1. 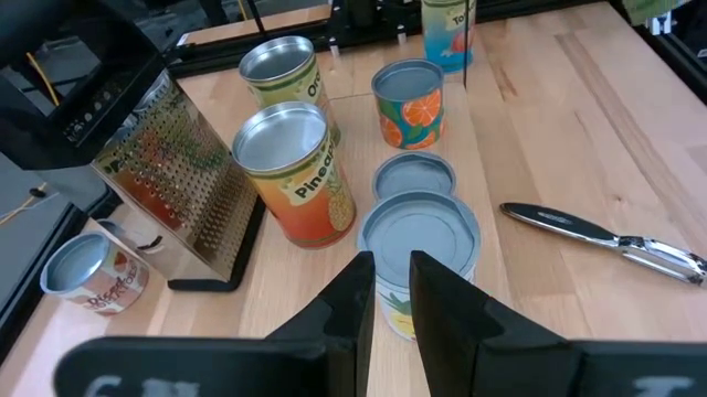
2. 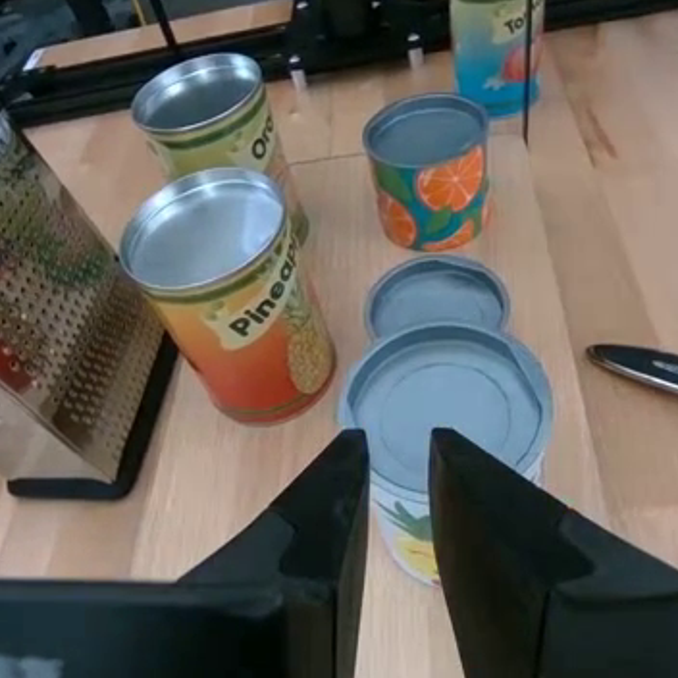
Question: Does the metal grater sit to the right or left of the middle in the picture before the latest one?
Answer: Left

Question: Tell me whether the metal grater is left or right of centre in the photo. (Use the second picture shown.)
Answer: Left

